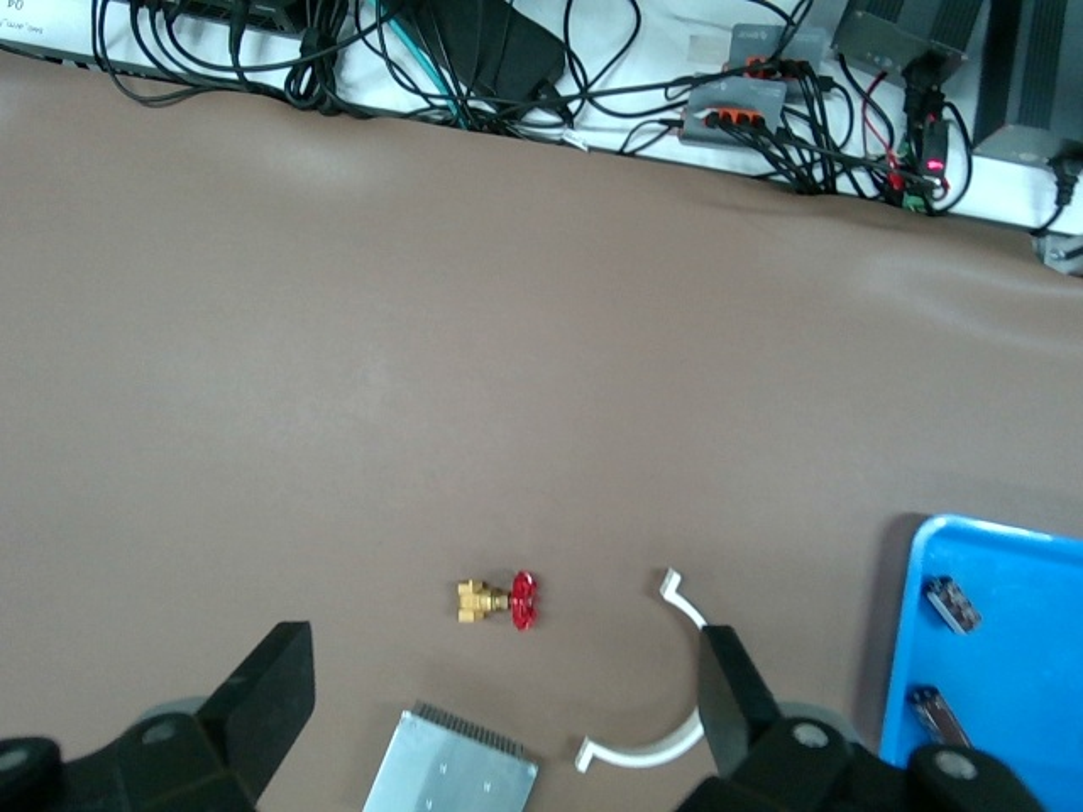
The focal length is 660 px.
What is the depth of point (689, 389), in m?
0.648
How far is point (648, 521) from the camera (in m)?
0.634
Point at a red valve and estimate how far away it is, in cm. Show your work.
Location: (525, 587)
Endpoints: (521, 630), (524, 571)
Apparent size = √((524 − 521)² + (630 − 571)²) = 59 px
Actual size ≈ 5.2 cm
Depth = focal length × actual size / apparent size = 660 × 5.2 / 59 = 58.2 cm
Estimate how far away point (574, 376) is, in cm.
64.7
